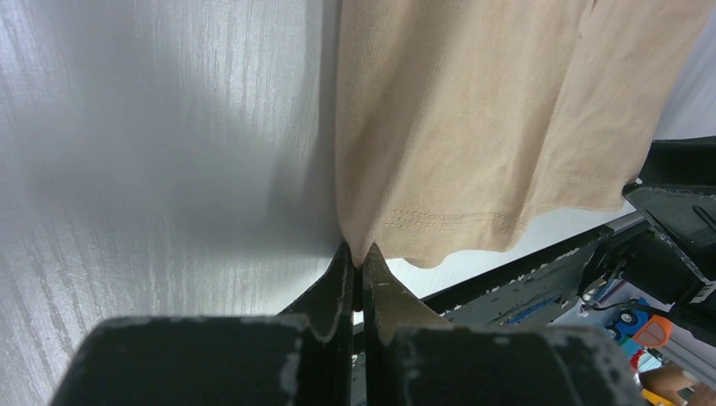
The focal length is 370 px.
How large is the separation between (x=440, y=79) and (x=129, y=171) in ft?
0.308

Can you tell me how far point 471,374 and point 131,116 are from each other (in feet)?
0.292

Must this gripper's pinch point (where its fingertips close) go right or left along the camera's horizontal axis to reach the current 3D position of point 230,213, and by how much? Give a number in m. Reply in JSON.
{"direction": "left", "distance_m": 0.039}

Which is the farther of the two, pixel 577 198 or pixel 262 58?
pixel 577 198

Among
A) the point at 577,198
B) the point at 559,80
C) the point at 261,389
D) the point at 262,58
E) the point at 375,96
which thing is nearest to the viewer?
the point at 261,389

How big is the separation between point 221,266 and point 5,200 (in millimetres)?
56

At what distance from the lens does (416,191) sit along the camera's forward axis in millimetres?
151

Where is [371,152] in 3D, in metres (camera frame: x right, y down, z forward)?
(0.003, -0.018, 0.125)

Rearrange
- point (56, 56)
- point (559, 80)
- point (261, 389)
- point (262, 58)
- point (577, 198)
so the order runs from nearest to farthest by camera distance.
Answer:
point (261, 389) → point (56, 56) → point (262, 58) → point (559, 80) → point (577, 198)

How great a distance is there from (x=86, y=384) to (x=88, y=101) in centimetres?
7.0

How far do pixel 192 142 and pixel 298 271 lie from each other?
66mm

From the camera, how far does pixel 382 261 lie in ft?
0.385

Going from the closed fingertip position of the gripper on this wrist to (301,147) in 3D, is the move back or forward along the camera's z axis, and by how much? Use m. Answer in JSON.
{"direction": "back", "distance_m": 0.035}

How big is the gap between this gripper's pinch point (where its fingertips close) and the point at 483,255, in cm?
11.5

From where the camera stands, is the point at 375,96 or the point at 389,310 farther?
the point at 375,96

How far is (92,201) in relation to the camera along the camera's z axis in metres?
0.088

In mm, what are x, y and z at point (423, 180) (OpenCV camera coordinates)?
(24, -10, 150)

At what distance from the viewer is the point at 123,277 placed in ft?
0.336

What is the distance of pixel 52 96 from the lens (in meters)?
0.074

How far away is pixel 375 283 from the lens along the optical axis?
3.83 inches

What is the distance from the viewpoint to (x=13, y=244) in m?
0.083

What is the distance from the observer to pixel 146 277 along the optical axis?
106mm

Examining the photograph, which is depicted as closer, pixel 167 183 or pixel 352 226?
pixel 167 183

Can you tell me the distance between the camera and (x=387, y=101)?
120mm

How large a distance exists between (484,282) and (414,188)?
5.51 inches

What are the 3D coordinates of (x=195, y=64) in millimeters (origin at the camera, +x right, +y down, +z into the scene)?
(-40, -33, 86)

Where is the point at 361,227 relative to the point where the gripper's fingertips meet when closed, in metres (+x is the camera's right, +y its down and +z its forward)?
(0.001, -0.010, -0.015)
